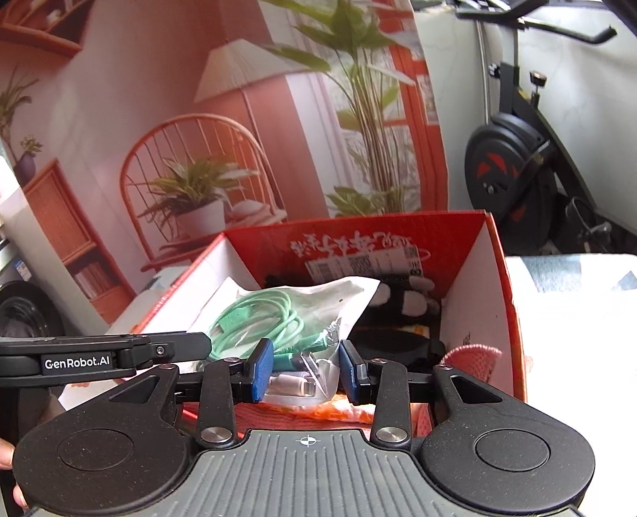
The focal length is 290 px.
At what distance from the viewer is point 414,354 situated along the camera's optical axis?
252 mm

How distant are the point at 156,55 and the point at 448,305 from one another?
2.642 feet

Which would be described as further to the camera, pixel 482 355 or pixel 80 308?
pixel 80 308

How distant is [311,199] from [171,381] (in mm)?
771

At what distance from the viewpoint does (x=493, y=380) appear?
5.53 inches

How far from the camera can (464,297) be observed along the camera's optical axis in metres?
0.246

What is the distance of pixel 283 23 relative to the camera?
1.712ft

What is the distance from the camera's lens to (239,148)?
69.9cm

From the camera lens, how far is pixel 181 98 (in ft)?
1.944

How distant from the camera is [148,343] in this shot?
14.9 cm

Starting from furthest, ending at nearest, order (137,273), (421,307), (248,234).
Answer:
(137,273) > (248,234) > (421,307)

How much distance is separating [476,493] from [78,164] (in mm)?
949

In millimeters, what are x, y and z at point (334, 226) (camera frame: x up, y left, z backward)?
(54, -32, -307)

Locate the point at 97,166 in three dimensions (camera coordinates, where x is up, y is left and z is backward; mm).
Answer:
(308, 567, -633)

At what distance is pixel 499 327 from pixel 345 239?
0.187 m

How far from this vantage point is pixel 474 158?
93.9 cm

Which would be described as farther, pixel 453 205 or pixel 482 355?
pixel 453 205
